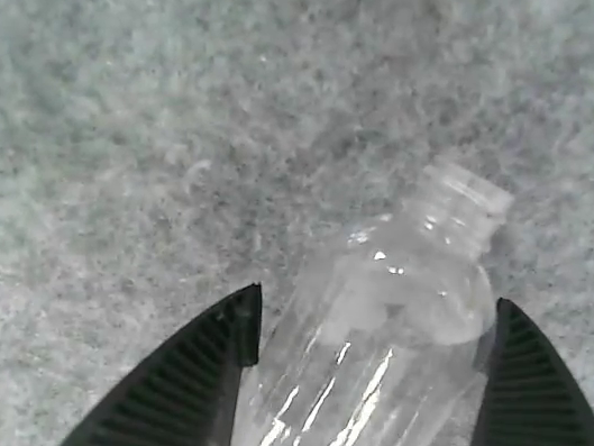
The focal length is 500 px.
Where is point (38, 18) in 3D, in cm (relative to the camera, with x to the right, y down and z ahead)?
(-6.0, -4.8, 12.2)

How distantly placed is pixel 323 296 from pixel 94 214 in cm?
6.3

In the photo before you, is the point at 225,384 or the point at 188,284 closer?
the point at 225,384

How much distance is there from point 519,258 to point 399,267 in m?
0.032

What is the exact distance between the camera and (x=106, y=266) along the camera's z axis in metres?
0.137

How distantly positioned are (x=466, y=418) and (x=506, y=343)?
3.7 cm

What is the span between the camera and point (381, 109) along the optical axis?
4.75 inches

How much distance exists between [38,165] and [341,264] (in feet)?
0.264

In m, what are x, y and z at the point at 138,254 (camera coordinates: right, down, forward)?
(-0.042, 0.008, 0.135)

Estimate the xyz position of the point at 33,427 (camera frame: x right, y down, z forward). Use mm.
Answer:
(-78, 60, 153)

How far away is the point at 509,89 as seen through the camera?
4.62 inches

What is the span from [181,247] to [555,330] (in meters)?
0.101

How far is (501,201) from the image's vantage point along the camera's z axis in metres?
0.124

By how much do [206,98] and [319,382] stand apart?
7.9 cm

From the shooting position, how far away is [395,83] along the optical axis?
0.119m

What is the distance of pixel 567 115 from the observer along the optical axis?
0.118 m

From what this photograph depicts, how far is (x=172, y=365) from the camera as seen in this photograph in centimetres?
9.9

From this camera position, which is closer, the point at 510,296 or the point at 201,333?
the point at 201,333

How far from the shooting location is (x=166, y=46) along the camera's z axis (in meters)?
0.121

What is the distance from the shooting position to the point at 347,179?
0.413 feet

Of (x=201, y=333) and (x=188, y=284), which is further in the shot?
(x=188, y=284)
